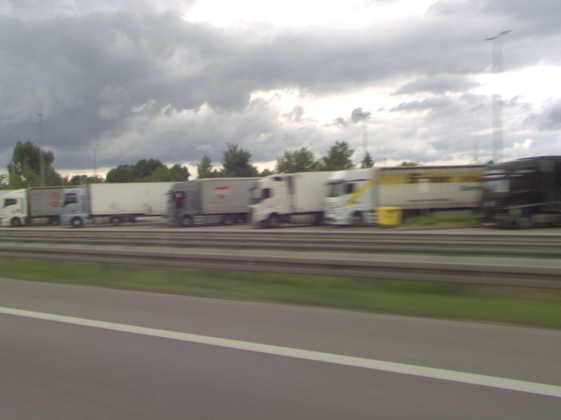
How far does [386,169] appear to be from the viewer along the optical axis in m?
35.9

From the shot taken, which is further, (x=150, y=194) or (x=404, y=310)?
(x=150, y=194)

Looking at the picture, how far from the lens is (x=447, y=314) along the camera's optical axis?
772 cm

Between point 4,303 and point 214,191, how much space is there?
35.0m

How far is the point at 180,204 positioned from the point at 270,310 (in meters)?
35.6

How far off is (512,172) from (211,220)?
76.0 ft

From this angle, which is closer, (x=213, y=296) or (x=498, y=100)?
(x=213, y=296)

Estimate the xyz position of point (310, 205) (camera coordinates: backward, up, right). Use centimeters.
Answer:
(-3845, 30, 216)

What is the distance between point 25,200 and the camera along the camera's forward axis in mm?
51840

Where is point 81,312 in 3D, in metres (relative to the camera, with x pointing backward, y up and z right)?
(-7.86, -1.57, -3.17)

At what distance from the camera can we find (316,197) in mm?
38602

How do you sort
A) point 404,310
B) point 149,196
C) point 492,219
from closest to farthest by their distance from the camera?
1. point 404,310
2. point 492,219
3. point 149,196

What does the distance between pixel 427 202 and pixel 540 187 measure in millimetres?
7440

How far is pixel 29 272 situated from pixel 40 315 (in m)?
5.55

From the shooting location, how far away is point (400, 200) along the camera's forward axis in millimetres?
36124

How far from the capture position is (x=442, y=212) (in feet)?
122

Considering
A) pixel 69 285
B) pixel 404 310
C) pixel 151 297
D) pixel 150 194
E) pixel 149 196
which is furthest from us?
pixel 149 196

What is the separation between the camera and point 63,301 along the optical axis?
8777 millimetres

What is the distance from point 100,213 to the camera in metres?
47.4

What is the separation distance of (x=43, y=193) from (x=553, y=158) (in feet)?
151

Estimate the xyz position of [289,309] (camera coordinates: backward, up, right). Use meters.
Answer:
(-8.17, -1.53, 0.14)

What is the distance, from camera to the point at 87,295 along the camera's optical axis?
31.2 ft

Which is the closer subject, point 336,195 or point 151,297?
point 151,297
